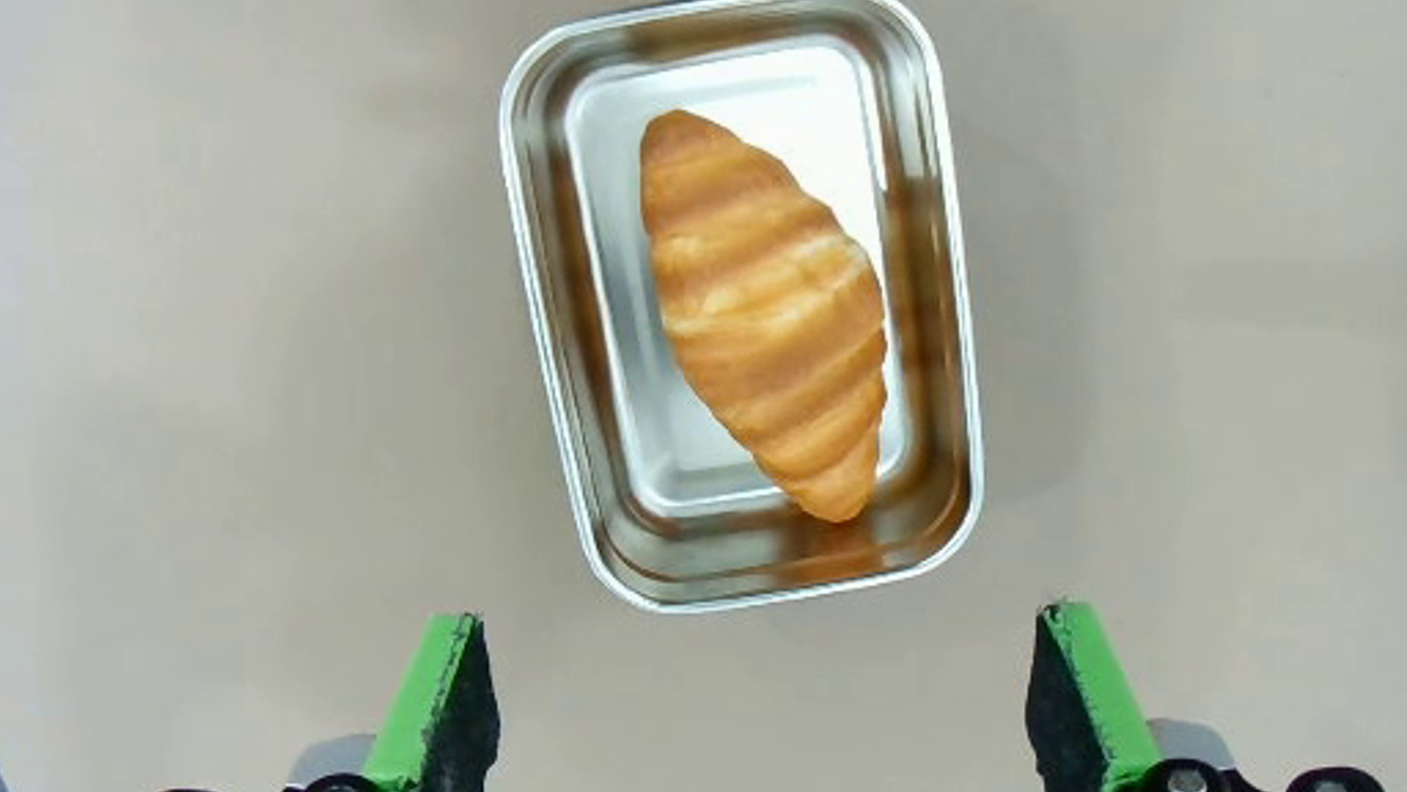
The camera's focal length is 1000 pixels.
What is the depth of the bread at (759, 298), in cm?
32.1
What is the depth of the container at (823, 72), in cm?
31.1
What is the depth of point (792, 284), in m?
0.297
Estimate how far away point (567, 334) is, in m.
0.325
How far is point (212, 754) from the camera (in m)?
0.392
